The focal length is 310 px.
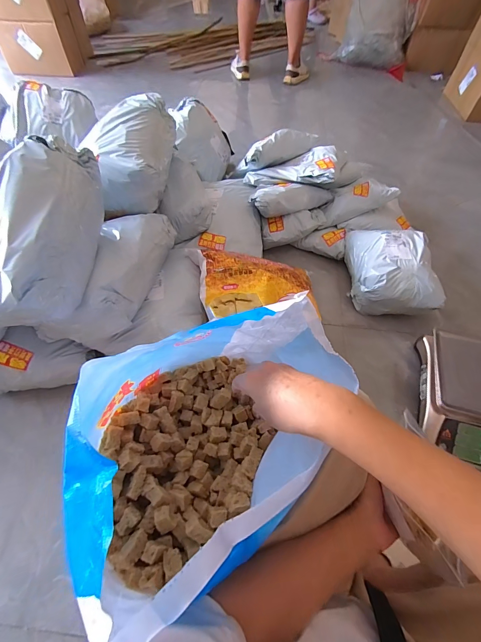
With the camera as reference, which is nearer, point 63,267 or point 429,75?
point 63,267

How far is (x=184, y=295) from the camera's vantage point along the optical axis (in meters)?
0.824

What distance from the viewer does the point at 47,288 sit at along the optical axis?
53.5 centimetres

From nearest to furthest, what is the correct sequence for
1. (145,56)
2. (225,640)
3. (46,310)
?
1. (225,640)
2. (46,310)
3. (145,56)

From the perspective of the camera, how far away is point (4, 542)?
66.9 centimetres

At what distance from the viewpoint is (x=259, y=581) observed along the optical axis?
299 millimetres

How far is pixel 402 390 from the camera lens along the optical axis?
928 millimetres

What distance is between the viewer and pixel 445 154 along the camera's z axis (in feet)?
5.542

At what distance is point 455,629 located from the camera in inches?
14.72

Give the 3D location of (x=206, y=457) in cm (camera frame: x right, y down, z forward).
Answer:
(-5.1, 20.3, 45.5)

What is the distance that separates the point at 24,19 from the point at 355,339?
7.660 feet

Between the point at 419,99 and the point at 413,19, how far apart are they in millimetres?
588

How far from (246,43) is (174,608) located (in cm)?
241.2

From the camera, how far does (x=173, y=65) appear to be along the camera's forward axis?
1.985 m

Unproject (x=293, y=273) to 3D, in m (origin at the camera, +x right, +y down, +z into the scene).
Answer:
(0.159, -0.144, 0.916)

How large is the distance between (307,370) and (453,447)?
61.0 centimetres

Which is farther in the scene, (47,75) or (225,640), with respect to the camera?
(47,75)

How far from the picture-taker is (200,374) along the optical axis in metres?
0.532

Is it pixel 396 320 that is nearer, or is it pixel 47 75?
pixel 396 320

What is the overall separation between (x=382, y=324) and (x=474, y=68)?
1793 mm

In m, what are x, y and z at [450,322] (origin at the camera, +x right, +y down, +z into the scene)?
(0.708, 0.004, 1.029)

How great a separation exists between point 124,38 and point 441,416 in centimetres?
266.1

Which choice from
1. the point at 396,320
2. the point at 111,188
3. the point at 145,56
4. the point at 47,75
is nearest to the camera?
the point at 111,188
